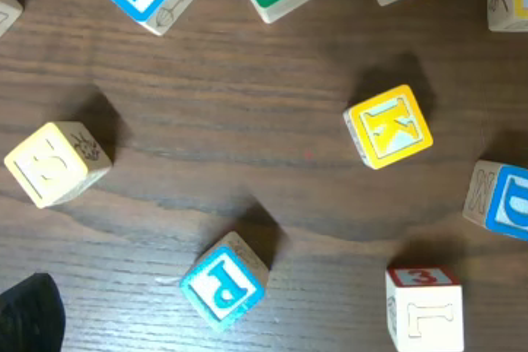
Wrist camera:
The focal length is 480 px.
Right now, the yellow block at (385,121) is 13 centimeters from the gripper tips.
